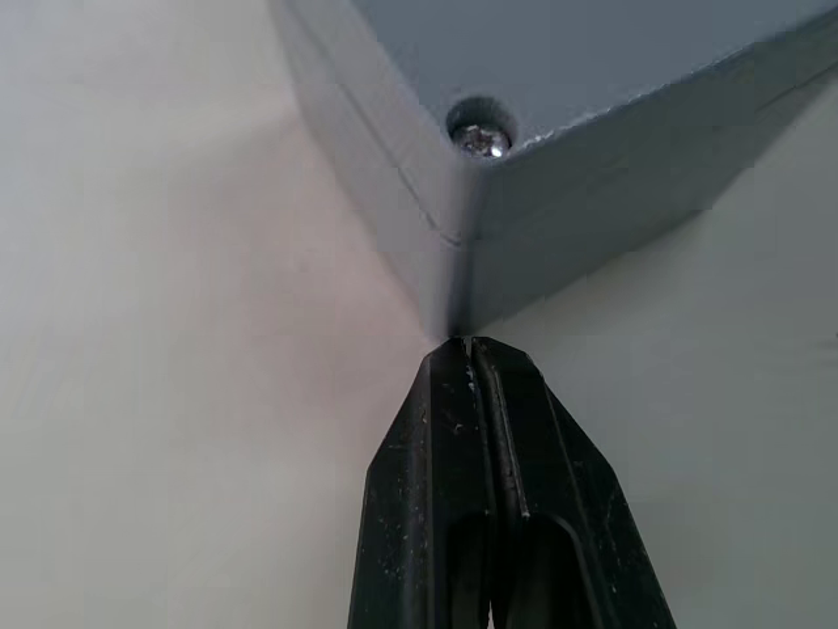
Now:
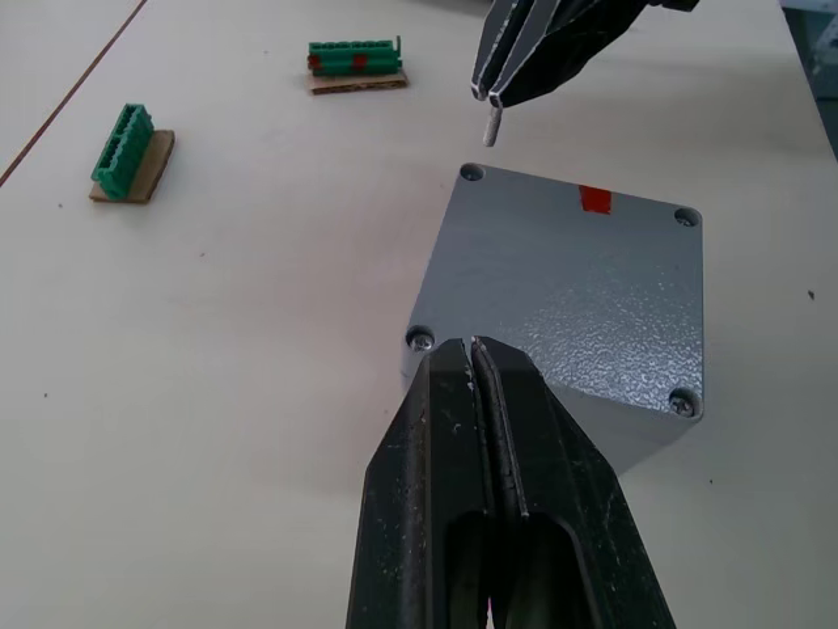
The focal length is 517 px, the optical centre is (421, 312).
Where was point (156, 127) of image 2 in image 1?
out of view
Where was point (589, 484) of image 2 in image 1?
on the gripper
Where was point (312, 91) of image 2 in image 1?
out of view
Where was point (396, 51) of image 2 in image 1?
out of view
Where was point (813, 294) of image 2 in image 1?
out of view
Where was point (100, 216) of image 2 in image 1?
out of view
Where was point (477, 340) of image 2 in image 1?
on the gripper
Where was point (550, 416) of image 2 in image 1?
on the gripper
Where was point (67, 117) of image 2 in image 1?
out of view
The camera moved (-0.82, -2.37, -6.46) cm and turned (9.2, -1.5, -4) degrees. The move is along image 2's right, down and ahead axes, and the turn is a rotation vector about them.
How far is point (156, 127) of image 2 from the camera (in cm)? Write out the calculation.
In image 1: out of view, so can't triangulate
Depth ≈ 24.9 cm
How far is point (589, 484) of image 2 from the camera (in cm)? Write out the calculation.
In image 1: it moves with the camera, so can't triangulate
Depth ≈ 6.2 cm
